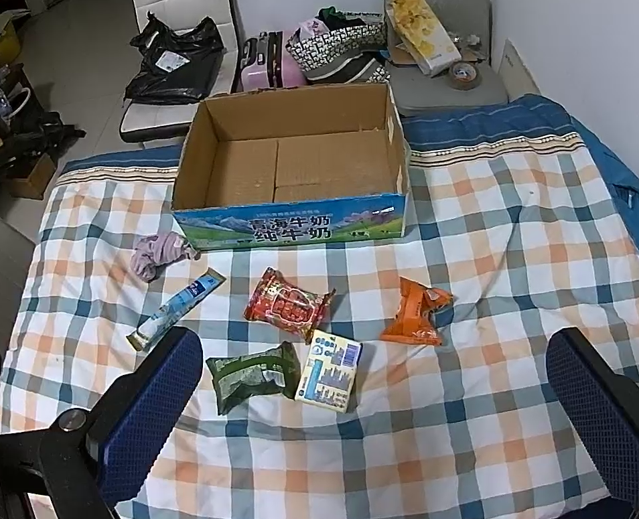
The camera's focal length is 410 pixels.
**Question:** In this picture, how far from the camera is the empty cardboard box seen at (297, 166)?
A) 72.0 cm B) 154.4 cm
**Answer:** A

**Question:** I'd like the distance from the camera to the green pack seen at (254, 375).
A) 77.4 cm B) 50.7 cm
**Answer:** B

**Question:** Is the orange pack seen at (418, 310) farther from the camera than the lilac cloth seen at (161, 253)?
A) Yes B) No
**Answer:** B

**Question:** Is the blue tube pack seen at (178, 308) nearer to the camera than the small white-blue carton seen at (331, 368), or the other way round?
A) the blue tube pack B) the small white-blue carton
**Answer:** B

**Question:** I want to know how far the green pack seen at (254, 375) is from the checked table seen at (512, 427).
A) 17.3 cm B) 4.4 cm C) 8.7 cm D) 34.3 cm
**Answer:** D

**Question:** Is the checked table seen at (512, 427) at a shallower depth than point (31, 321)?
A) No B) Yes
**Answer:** B

